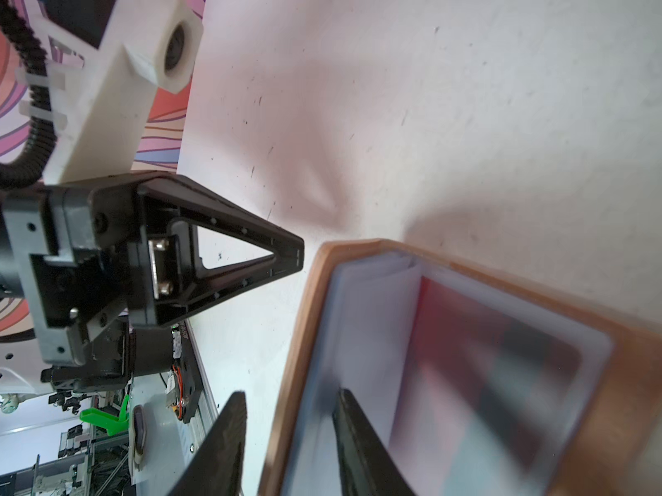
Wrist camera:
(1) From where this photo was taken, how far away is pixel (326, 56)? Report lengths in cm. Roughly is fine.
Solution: 19 cm
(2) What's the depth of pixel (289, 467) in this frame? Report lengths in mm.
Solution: 87 mm
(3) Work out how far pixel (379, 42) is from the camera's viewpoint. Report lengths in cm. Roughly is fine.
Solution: 15 cm
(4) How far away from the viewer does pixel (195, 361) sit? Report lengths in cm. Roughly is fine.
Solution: 35 cm
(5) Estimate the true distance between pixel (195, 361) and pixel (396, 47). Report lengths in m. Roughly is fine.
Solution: 0.38 m
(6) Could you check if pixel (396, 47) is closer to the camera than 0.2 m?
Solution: Yes
